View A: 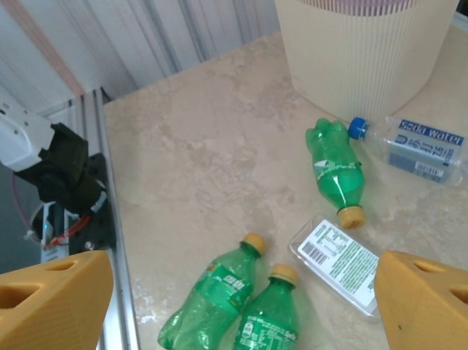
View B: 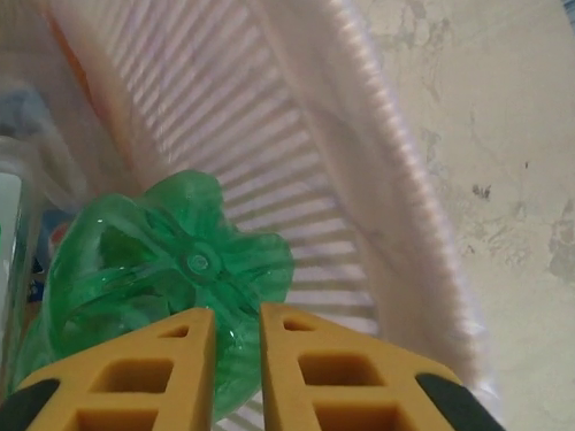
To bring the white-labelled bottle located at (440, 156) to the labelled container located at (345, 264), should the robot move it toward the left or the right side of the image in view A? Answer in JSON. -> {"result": "left"}
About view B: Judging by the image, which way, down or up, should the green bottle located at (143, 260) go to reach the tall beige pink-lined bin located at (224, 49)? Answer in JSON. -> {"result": "up"}
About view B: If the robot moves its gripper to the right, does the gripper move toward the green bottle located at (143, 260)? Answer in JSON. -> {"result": false}
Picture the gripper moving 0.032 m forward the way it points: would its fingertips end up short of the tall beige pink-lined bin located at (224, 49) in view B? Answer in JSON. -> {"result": true}
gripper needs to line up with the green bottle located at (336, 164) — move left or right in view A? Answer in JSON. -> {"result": "right"}
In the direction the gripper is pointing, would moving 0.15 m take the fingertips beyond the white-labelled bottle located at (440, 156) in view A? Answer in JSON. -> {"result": false}
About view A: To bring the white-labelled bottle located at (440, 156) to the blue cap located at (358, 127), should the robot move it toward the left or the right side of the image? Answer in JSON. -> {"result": "left"}
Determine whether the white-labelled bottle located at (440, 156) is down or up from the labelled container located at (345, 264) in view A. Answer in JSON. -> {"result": "up"}
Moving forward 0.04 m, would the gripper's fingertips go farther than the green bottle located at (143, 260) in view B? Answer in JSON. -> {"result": true}
